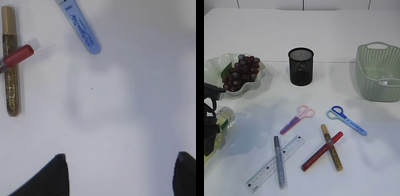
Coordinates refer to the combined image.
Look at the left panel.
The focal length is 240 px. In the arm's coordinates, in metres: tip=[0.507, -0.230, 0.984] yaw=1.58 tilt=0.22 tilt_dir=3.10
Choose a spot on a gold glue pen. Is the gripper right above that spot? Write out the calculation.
Gold glue pen: at (11, 83)
Where the gripper would land: (115, 98)
Gap right in the image ≈ -0.125 m
Gap up in the image ≈ 0.019 m
Image right, in the arm's axes = (cos(yaw), sin(yaw)) = (cos(1.58), sin(1.58)) = (-0.009, 1.000)
Image up, in the arm's axes = (-sin(yaw), cos(yaw)) = (-1.000, -0.009)
Move = gap right · image right + gap up · image up = -0.125 · (-0.009, 1.000) + 0.019 · (-1.000, -0.009) = (-0.018, -0.125) m
Goal = tip + move = (0.507, -0.230) + (-0.018, -0.125) = (0.489, -0.355) m
Length of the move = √((-0.018)² + (-0.125)²) = 0.126 m
Lined up (within 0.02 m)? 0.126 ≥ 0.02, so no
